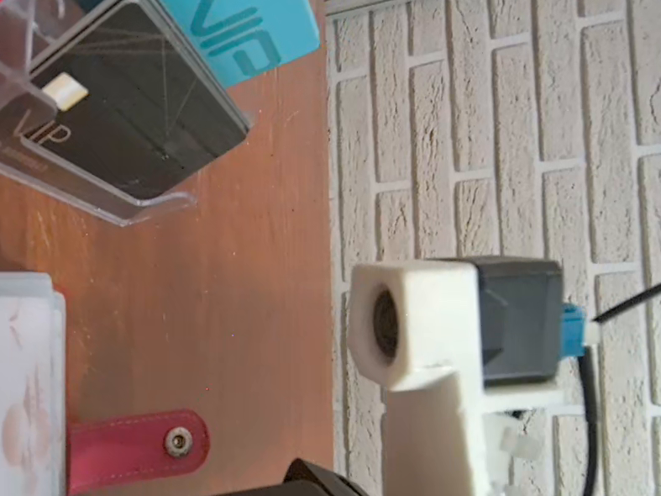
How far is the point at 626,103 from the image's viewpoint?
0.77 metres

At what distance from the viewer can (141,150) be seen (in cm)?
17.0

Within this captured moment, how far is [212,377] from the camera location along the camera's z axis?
0.967 ft

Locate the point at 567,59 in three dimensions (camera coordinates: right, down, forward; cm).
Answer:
(26.1, -20.0, 78.9)

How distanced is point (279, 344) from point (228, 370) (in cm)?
13.3

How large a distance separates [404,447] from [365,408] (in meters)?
0.59

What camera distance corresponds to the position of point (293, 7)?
18.1 cm

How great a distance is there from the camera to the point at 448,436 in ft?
0.51

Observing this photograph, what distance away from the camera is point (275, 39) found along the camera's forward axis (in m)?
0.19

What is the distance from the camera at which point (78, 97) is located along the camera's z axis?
0.444 feet

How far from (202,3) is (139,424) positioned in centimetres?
12.1

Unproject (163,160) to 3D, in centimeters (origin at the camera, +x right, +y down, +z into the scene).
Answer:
(-5.6, -2.7, 18.2)

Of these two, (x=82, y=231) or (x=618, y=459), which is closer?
(x=82, y=231)

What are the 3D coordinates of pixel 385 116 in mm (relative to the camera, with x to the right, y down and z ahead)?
(61, -156, 810)

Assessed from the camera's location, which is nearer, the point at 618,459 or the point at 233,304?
the point at 233,304

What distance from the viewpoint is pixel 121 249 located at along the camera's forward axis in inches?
8.08

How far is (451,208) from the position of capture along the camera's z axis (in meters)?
0.78

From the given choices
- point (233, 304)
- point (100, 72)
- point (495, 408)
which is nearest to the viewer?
point (100, 72)

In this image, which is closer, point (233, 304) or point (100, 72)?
point (100, 72)

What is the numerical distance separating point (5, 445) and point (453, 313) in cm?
11.1

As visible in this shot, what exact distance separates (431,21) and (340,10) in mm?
117

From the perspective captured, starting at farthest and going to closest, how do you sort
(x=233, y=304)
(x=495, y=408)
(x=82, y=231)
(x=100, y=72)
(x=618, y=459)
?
(x=618, y=459) > (x=233, y=304) > (x=82, y=231) > (x=495, y=408) > (x=100, y=72)

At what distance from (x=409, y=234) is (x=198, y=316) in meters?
0.53
